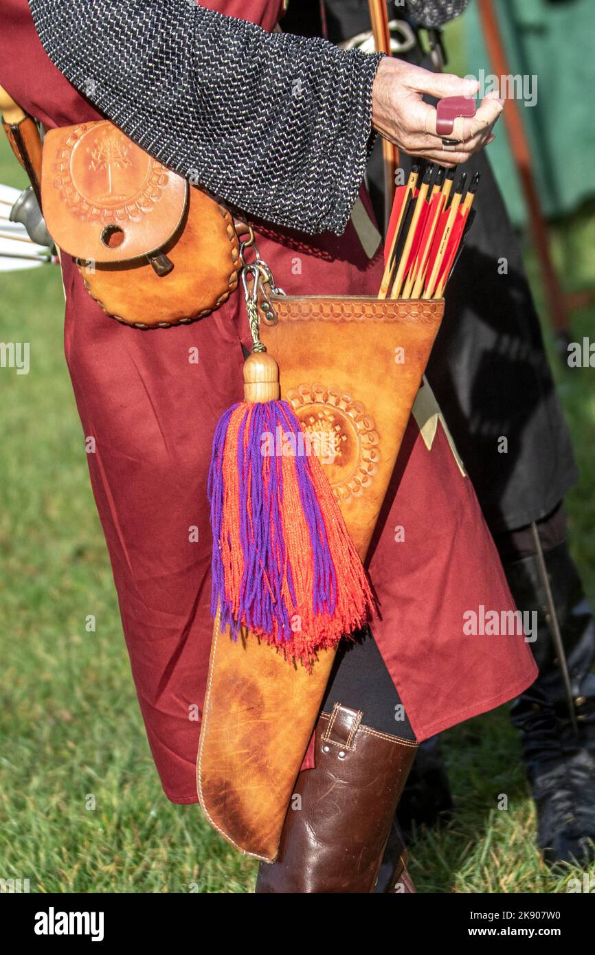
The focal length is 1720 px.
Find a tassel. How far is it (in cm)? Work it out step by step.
Pixel: (279, 527)
Opposite edges: (249, 358), (308, 665)
Size in pixels = sqrt((308 - 249)^2 + (665 - 358)^2) = 313 px
True size ≈ 28.5 cm
Distance = focal length * true size / size in pixels = 1720 * 28.5 / 313 = 156.6 cm
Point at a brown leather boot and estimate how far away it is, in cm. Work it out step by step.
Pixel: (340, 810)
Opposite edges: (306, 892), (374, 729)
Size in pixels = sqrt((374 - 306)^2 + (892 - 729)^2) = 177 px
True size ≈ 16.8 cm
Distance = focal length * true size / size in pixels = 1720 * 16.8 / 177 = 163.3 cm
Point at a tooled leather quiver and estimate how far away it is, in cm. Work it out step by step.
Pixel: (365, 444)
Opposite edges: (231, 841), (372, 299)
Size in pixels = sqrt((372 - 231)^2 + (841 - 299)^2) = 560 px
True size ≈ 51.5 cm
Distance = focal length * true size / size in pixels = 1720 * 51.5 / 560 = 158.2 cm
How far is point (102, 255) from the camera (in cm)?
153.7
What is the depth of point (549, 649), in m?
2.146
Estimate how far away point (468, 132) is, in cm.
146.0
